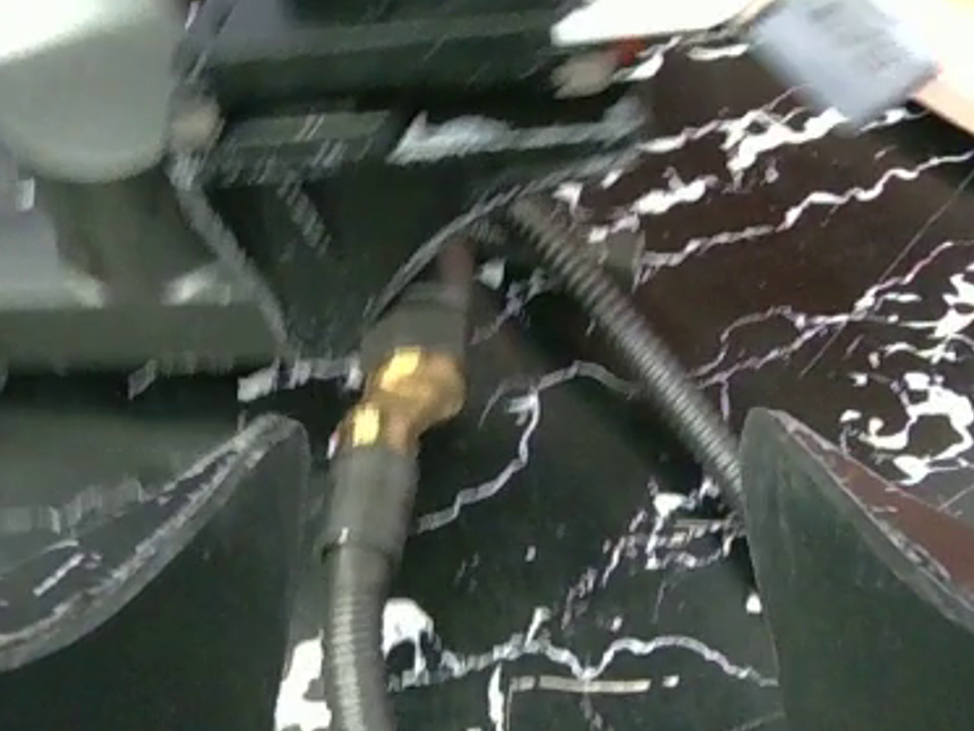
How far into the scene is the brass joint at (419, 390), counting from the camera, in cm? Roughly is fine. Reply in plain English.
26 centimetres, roughly.
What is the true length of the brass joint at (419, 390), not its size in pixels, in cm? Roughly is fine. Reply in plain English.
3 centimetres end to end.
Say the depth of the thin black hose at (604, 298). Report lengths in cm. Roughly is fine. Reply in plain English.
It's 33 centimetres away.
